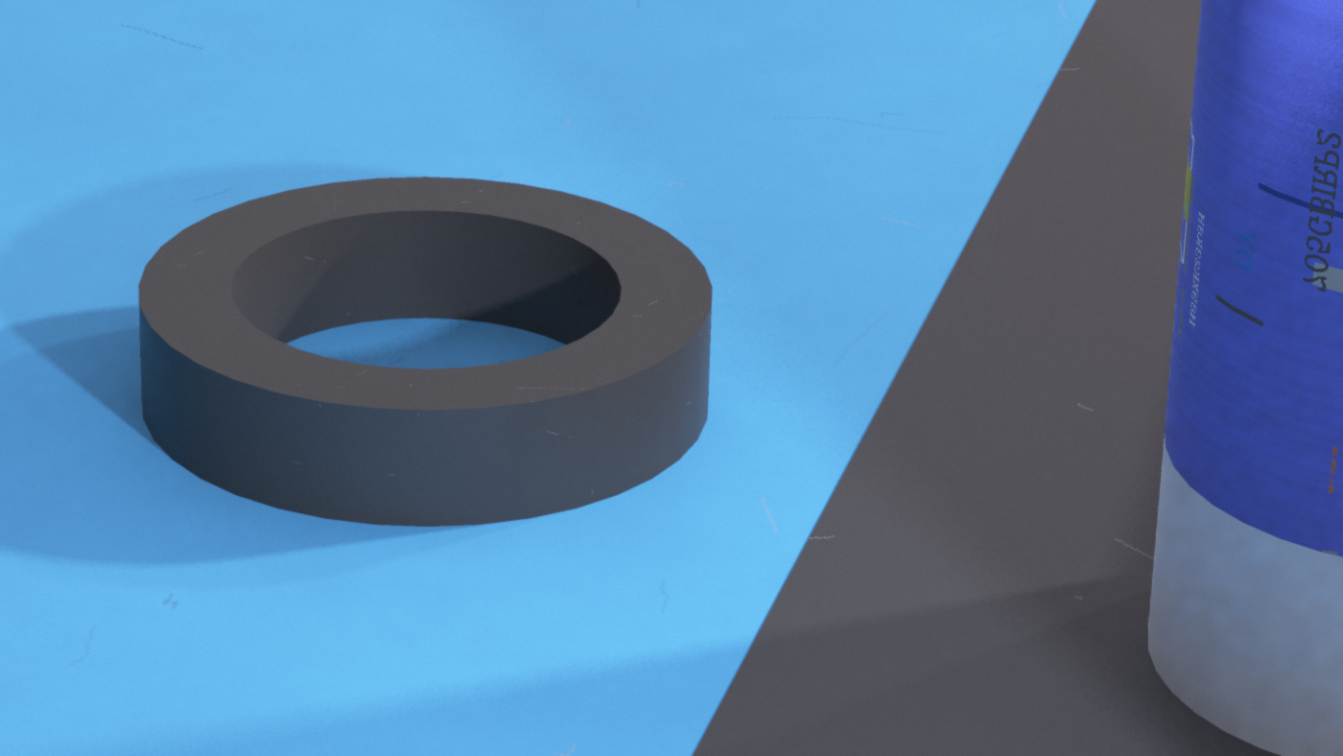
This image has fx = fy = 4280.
(1) Depth to point (1314, 439), please.
a. 0.353 m b. 0.700 m
Solution: b. 0.700 m
(2) Tell me how far into the scene point (554, 593) sits, measured from the camera.
a. 0.772 m b. 2.949 m c. 1.509 m d. 0.395 m
Solution: a. 0.772 m
(3) Is it the case that point (656, 423) lies farther from the camera than point (1234, 179)?
a. No b. Yes
Solution: b. Yes
(4) Give the depth of point (506, 239) relative to the camera.
a. 0.266 m b. 0.481 m c. 1.568 m d. 0.868 m
Solution: d. 0.868 m
(5) For the log: distance between point (554, 593) and point (1314, 439)?
a. 0.035 m b. 0.017 m c. 0.148 m d. 0.072 m
Solution: c. 0.148 m
